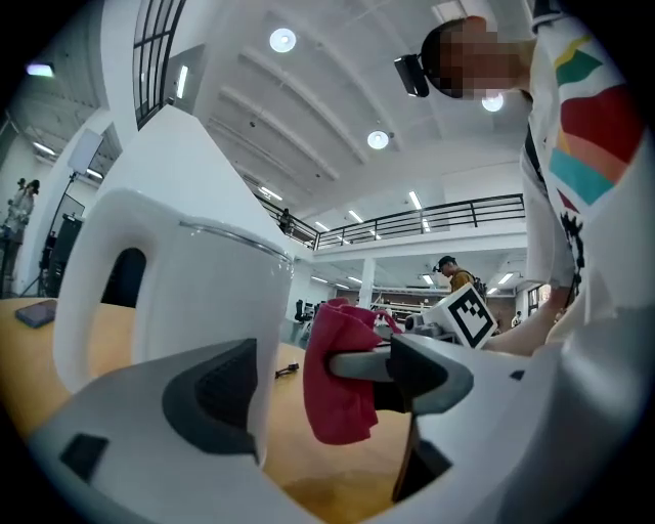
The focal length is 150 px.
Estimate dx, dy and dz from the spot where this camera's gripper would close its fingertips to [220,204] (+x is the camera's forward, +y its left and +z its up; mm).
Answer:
(2274, 1936, 1120)

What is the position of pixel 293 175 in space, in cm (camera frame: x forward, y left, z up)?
(646.0, 155.2, 401.3)

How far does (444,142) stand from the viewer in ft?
11.72

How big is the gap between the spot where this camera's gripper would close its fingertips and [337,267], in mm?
6366

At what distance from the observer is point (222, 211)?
2426mm

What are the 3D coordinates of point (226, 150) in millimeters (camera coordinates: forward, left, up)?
(5119, 4330, 4843)

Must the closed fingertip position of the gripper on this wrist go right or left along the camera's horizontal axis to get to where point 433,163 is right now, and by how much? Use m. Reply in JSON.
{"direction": "right", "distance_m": 3.440}

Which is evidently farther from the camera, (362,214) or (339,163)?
(362,214)

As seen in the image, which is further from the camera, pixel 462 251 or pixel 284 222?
pixel 284 222

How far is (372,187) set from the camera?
5719mm

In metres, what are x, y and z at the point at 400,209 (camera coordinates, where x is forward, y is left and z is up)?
(6.882, -3.565, 2.609)

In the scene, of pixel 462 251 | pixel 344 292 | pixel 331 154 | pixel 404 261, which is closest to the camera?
pixel 462 251

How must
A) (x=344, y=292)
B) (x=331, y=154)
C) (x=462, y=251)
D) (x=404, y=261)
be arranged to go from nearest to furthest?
(x=462, y=251) → (x=404, y=261) → (x=331, y=154) → (x=344, y=292)

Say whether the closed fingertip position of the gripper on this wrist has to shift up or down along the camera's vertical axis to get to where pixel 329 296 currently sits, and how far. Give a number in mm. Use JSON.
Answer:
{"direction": "down", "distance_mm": 2033}

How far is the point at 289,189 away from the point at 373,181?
4.34m

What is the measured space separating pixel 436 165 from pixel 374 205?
3.45 m

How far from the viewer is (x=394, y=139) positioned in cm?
418.1

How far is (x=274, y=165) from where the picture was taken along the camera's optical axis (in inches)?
235.26

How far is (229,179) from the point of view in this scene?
8.098 feet

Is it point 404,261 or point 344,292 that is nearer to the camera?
point 404,261

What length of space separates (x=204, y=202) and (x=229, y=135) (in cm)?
468.3

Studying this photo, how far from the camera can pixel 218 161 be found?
226.0cm

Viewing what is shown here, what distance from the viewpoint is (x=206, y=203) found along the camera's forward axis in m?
2.20

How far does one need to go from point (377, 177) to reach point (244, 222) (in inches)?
202.53

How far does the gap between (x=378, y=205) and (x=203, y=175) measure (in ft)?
22.64

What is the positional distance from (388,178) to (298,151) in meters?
3.66

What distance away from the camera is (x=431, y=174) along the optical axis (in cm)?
402.3
